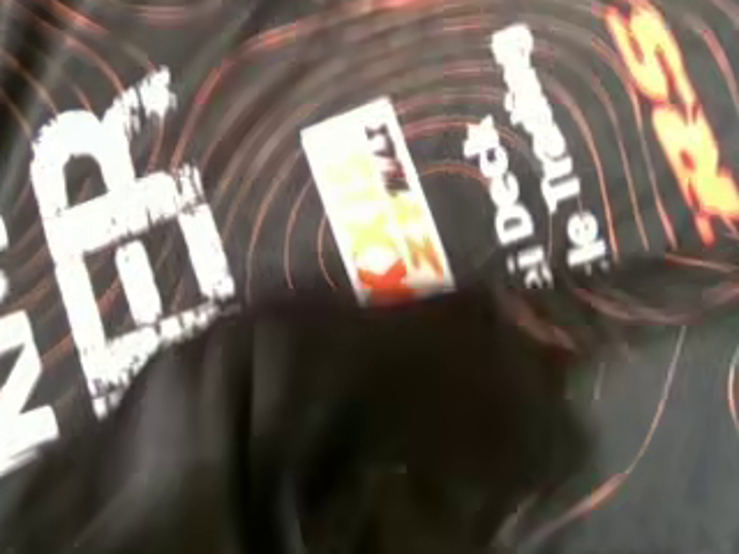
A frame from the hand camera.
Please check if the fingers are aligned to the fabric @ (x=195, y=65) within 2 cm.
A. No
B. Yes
A
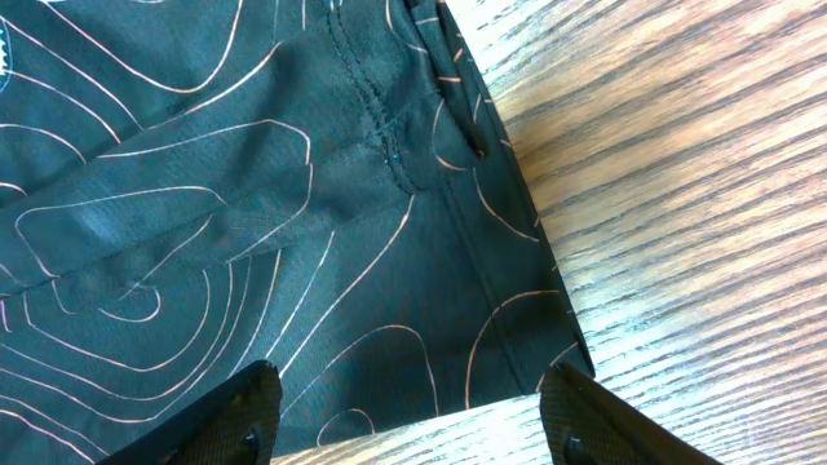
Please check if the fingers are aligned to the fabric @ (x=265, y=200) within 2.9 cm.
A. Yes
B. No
B
